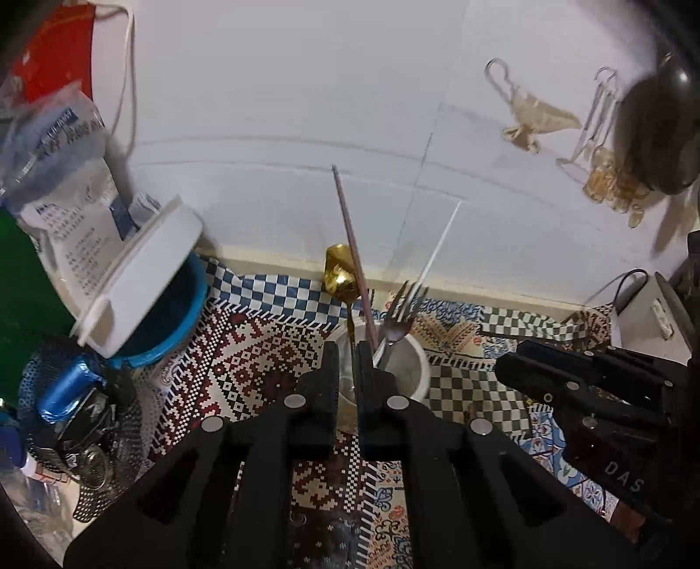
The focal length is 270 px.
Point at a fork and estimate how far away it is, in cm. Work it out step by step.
Location: (399, 318)
Endpoints: (384, 319), (409, 331)
Size in pixels = sqrt((409 - 384)^2 + (331 - 319)^2) = 28 px
Actual size: about 2.4 cm
Depth = focal length * actual size / size in pixels = 270 * 2.4 / 28 = 23.1 cm
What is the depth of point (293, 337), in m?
0.315
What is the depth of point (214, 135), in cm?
22.5
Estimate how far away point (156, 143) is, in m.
0.222
